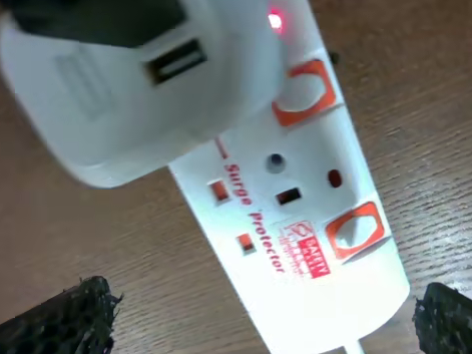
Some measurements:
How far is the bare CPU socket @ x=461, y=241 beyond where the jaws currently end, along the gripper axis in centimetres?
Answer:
I don't see any bare CPU socket in this image.
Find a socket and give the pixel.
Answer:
x=292, y=199
